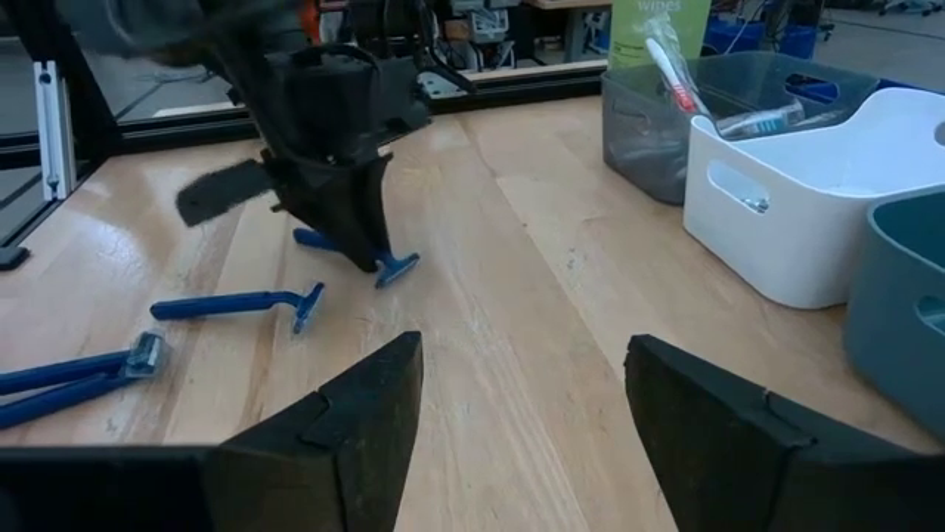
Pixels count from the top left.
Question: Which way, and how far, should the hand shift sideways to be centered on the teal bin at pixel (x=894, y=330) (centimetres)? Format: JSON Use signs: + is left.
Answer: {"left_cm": -17.9}

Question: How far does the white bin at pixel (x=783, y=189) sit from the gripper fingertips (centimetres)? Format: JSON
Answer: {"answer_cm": 23.0}

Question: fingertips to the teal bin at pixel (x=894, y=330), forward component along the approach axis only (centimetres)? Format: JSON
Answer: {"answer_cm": 9.7}

